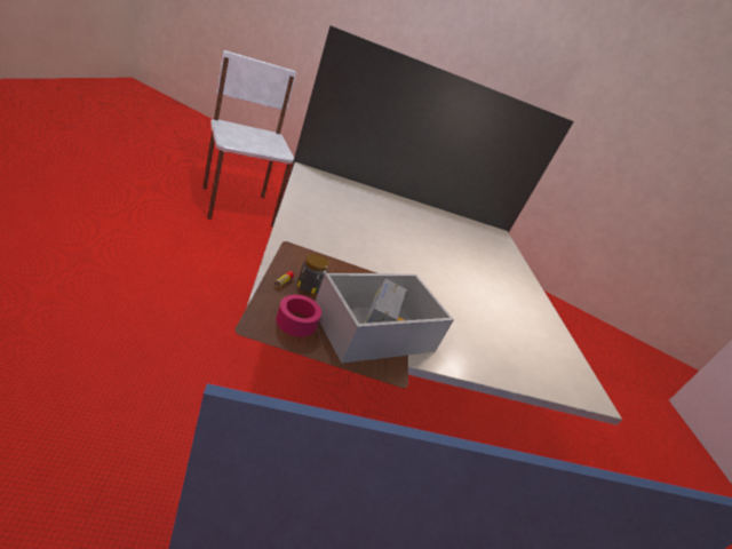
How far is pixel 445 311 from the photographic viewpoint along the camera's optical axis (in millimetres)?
1201

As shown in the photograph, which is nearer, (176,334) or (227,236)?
(176,334)

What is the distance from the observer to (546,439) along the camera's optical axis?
2.08 meters

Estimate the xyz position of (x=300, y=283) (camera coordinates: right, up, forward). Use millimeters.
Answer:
(-184, -24, 1253)

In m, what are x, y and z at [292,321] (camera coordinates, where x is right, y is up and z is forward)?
(-0.178, -0.114, 1.081)

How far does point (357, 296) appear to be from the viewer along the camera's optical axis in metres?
1.25

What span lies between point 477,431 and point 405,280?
40.26 inches

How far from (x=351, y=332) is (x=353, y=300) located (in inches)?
8.74

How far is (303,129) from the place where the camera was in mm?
1966

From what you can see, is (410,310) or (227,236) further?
(227,236)

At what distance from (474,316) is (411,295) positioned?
0.28 metres

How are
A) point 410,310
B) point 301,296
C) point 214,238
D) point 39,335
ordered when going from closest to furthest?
point 301,296 → point 410,310 → point 39,335 → point 214,238

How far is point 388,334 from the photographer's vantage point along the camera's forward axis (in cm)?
109.3

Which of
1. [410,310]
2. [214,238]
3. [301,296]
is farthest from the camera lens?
[214,238]

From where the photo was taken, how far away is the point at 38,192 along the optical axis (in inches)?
90.16

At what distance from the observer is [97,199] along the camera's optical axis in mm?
2417

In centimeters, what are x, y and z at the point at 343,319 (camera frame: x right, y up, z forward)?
(-5.3, -10.8, 107.4)

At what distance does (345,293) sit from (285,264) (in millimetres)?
235

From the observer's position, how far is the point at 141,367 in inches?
65.13

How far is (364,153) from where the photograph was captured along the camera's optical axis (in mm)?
2030

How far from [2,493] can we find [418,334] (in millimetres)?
1180

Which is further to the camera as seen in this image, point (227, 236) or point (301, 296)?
point (227, 236)

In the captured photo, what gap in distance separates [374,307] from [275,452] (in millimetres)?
451
